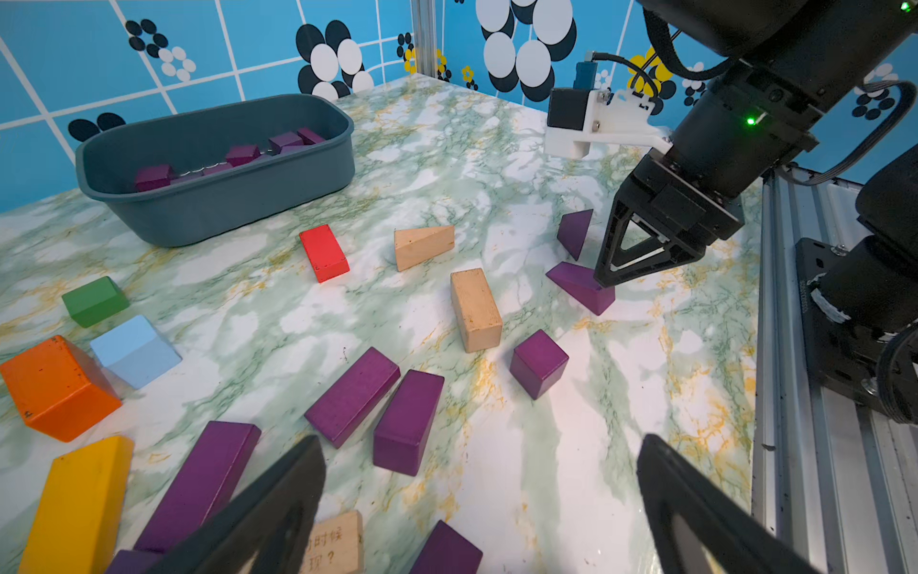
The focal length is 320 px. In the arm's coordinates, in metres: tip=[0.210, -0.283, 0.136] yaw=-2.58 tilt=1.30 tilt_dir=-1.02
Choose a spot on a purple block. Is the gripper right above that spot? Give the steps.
Purple block: pixel (445, 548)
Going straight down, the gripper lands at: (465, 539)
Offset right in the picture ≈ -0.010 m
Offset up in the picture ≈ -0.004 m
Picture right, in the arm's axes = (cos(yaw), sin(yaw)) = (cos(-2.58), sin(-2.58)) = (-0.846, -0.533)
Picture up, in the arm's axes = (-sin(yaw), cos(yaw)) = (0.533, -0.846)
Move = offset right × picture right + offset up × picture up = -0.010 × (-0.846, -0.533) + (-0.004) × (0.533, -0.846) = (0.006, 0.009) m
Target = tip + move = (0.210, -0.283) + (0.006, 0.009) = (0.216, -0.274) m
Distance to move = √(0.006² + 0.009²) = 0.011 m
Lined up (within 0.02 m)? 0.011 < 0.02, so yes
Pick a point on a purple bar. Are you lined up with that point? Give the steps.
Purple bar: pixel (408, 421)
Going straight down, the gripper lands at: (465, 539)
Offset right in the picture ≈ -0.037 m
Offset up in the picture ≈ 0.053 m
Picture right, in the arm's axes = (cos(yaw), sin(yaw)) = (cos(-2.58), sin(-2.58)) = (-0.846, -0.533)
Picture up, in the arm's axes = (-sin(yaw), cos(yaw)) = (0.533, -0.846)
Move = offset right × picture right + offset up × picture up = -0.037 × (-0.846, -0.533) + 0.053 × (0.533, -0.846) = (0.060, -0.025) m
Target = tip + move = (0.210, -0.283) + (0.060, -0.025) = (0.270, -0.308) m
Distance to move = √(0.060² + (-0.025)²) = 0.065 m
Lined up (within 0.02 m)? 0.065 ≥ 0.02, so no
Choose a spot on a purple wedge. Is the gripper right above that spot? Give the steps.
Purple wedge: pixel (581, 290)
Going straight down, the gripper lands at: (465, 539)
Offset right in the picture ≈ 0.104 m
Offset up in the picture ≈ 0.169 m
Picture right, in the arm's axes = (cos(yaw), sin(yaw)) = (cos(-2.58), sin(-2.58)) = (-0.846, -0.533)
Picture up, in the arm's axes = (-sin(yaw), cos(yaw)) = (0.533, -0.846)
Move = offset right × picture right + offset up × picture up = 0.104 × (-0.846, -0.533) + 0.169 × (0.533, -0.846) = (0.002, -0.198) m
Target = tip + move = (0.210, -0.283) + (0.002, -0.198) = (0.212, -0.481) m
Distance to move = √(0.002² + (-0.198)²) = 0.198 m
Lined up (within 0.02 m)? 0.198 ≥ 0.02, so no
